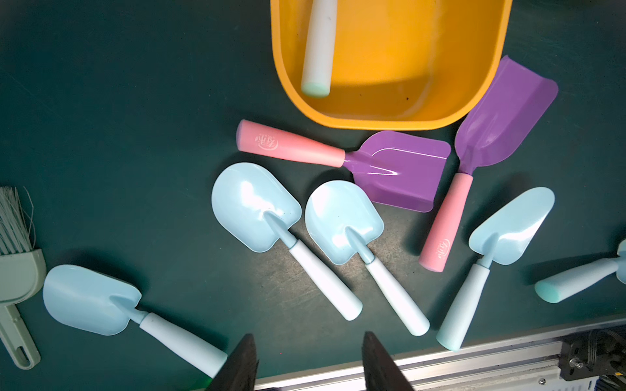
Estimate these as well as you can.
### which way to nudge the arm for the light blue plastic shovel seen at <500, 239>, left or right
With the gripper as reference, the light blue plastic shovel seen at <500, 239> sits to the right.

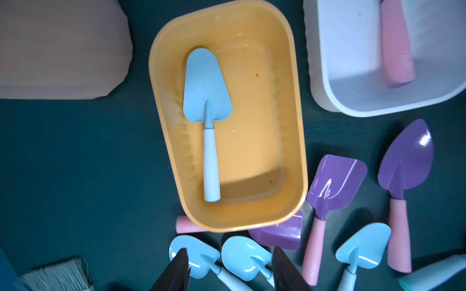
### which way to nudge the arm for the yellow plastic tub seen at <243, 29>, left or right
With the gripper as reference, the yellow plastic tub seen at <243, 29> sits to the right.

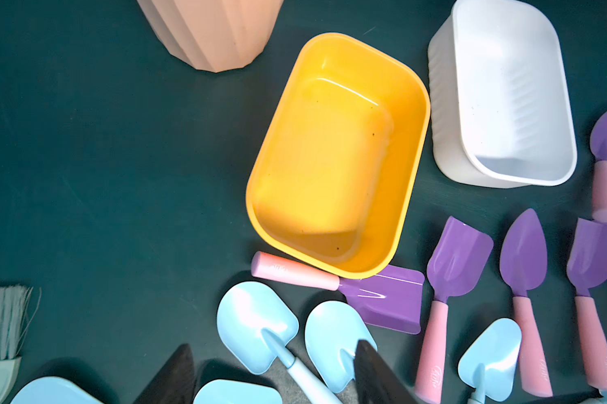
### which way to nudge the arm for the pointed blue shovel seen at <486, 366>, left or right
With the gripper as reference, the pointed blue shovel seen at <486, 366> sits to the right.

